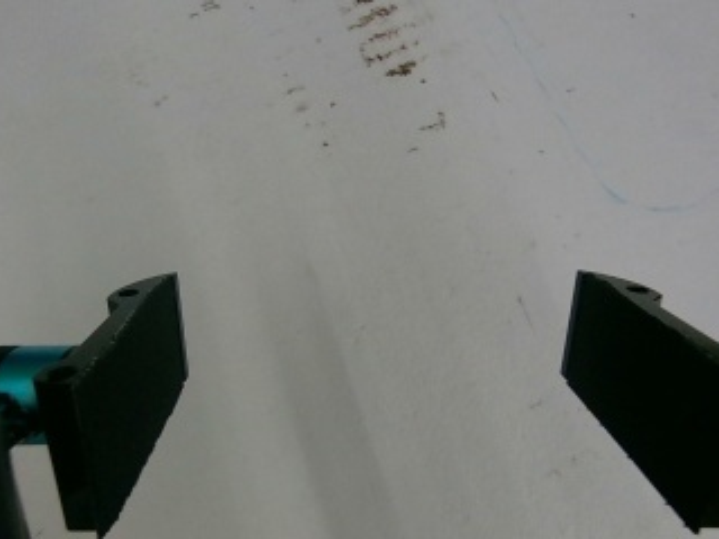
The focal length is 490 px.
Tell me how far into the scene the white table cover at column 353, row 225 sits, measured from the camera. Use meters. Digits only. 0.222
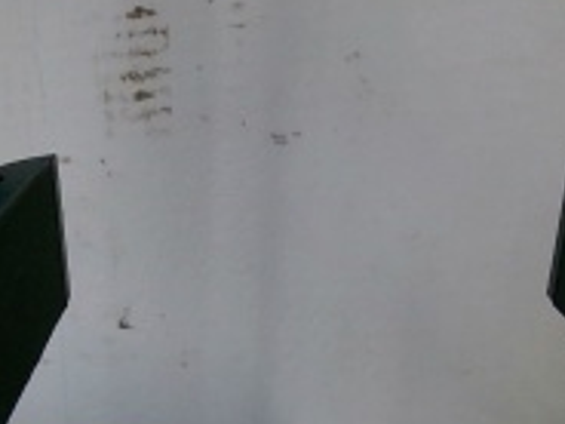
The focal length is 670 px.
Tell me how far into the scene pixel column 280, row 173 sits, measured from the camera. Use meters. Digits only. 0.369
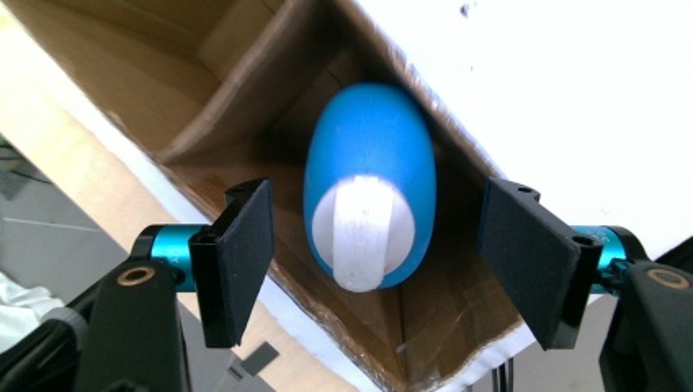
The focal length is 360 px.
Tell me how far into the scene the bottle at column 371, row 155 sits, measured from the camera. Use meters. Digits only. 0.124
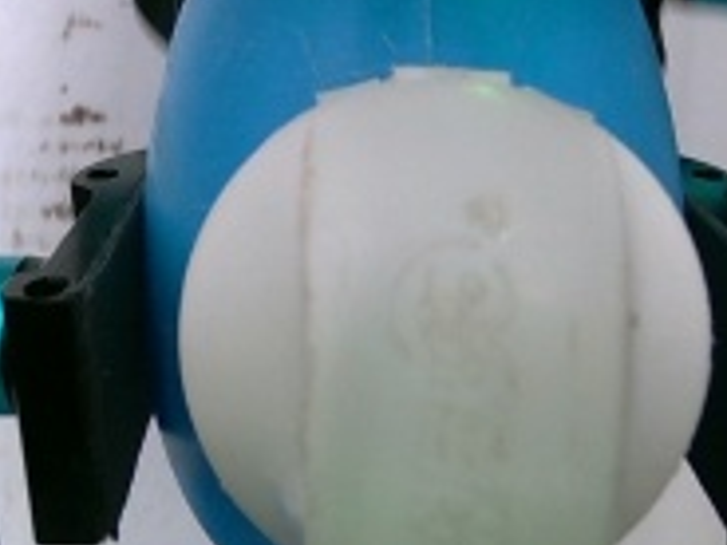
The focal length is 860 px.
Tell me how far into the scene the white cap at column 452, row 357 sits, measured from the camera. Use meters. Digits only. 0.055
